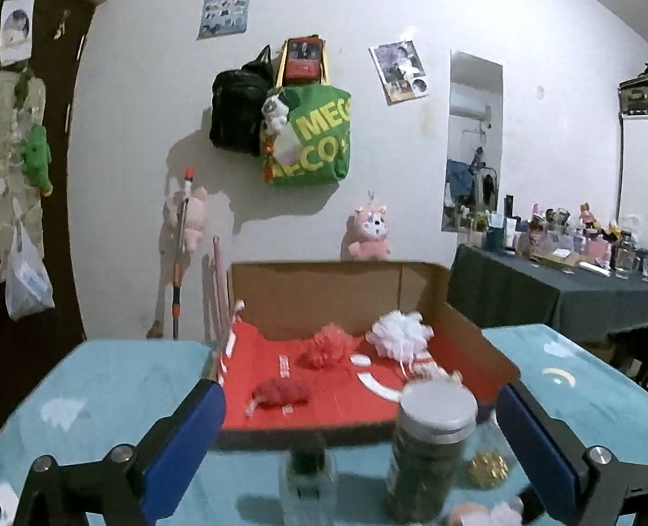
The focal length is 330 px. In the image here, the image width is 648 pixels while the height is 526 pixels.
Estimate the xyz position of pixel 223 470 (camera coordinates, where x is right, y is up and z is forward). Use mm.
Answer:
(-106, -203, 272)

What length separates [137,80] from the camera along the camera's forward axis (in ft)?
3.633

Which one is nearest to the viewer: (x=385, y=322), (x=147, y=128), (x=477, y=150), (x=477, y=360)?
(x=477, y=360)

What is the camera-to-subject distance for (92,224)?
1229mm

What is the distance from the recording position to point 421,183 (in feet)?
4.402

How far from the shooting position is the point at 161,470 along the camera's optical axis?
6.3 cm

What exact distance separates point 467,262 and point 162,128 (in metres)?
1.414

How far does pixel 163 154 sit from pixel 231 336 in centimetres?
107.1

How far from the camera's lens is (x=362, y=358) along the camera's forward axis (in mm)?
496

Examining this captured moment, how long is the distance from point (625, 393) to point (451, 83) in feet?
4.494

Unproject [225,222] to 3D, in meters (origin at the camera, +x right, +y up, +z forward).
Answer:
(-0.402, 0.166, 1.300)

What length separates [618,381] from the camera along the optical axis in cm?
36.9

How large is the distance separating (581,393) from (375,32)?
4.774ft

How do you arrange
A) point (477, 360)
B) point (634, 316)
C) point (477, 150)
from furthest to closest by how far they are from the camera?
point (477, 150) > point (634, 316) > point (477, 360)

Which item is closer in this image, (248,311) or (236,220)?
(248,311)

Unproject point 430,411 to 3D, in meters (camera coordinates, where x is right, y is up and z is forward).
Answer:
(0.069, -0.098, 0.194)

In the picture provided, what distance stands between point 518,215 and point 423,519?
1565 millimetres

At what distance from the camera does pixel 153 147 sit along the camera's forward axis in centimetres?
119.2

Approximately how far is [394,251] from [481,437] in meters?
1.126

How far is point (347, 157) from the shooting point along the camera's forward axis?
1193 millimetres

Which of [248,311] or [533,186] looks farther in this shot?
[533,186]

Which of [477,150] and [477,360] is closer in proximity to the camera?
[477,360]

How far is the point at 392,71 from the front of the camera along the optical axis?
3.979 ft
